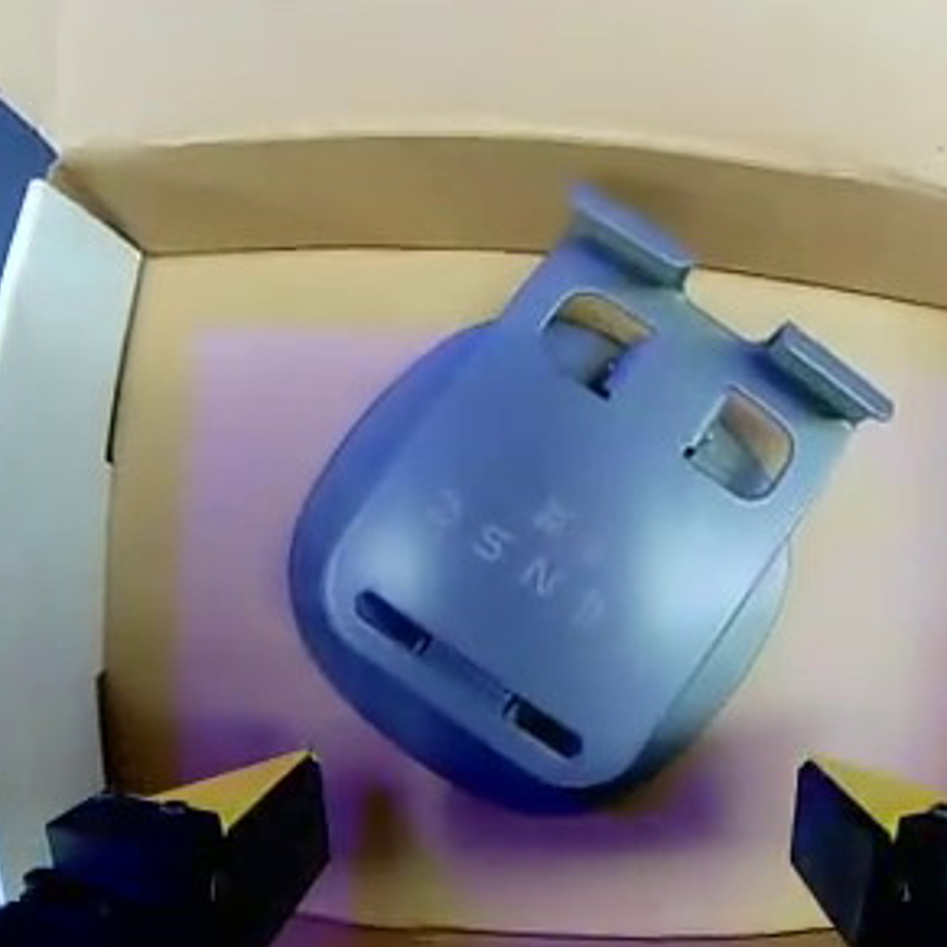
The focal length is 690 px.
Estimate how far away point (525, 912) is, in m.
0.12
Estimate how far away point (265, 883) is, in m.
0.08
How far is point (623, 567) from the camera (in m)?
0.10
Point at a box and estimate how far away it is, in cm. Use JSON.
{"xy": [53, 567], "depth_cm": 10.6}
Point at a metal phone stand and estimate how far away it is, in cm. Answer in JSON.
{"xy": [548, 590], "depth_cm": 10.1}
